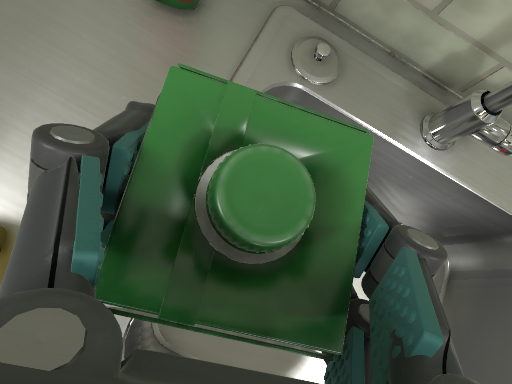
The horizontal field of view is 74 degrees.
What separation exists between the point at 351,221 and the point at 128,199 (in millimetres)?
62

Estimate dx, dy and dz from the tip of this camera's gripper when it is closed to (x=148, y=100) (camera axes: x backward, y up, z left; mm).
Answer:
(-244, 107, 110)

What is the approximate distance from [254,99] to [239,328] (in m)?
0.064

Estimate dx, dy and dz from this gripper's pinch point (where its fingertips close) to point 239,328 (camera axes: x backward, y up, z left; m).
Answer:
(0.043, -0.027, -0.004)

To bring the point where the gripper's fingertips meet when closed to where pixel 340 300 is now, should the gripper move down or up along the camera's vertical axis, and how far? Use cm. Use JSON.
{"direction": "down", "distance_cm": 2.3}

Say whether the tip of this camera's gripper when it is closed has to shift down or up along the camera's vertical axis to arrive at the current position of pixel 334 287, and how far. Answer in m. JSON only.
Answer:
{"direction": "down", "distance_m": 0.019}

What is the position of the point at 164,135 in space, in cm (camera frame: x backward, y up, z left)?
(-9.2, 1.5, 2.5)

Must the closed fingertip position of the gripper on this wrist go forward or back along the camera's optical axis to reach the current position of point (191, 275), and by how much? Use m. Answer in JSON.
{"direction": "back", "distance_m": 0.043}

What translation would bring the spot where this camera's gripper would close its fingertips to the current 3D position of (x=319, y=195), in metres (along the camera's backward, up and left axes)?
(0.029, 0.006, -0.026)

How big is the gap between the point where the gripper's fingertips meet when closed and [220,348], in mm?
428

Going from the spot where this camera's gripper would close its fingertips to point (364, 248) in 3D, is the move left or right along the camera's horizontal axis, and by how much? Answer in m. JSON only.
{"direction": "right", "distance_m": 0.040}

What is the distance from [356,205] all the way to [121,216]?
0.066 meters

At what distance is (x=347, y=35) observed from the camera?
18.18 inches

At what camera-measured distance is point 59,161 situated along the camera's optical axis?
7.3 centimetres

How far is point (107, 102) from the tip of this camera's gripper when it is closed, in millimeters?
295

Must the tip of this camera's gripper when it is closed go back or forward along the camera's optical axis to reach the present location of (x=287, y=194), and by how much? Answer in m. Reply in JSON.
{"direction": "back", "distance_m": 0.047}

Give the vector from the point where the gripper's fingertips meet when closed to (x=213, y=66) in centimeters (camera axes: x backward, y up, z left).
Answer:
(-27.3, 15.5, 4.2)

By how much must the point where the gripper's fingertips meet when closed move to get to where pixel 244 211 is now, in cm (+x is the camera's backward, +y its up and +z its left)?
(5.1, 0.3, -0.5)

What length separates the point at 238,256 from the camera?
89 millimetres

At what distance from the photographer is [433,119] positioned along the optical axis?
44.0cm
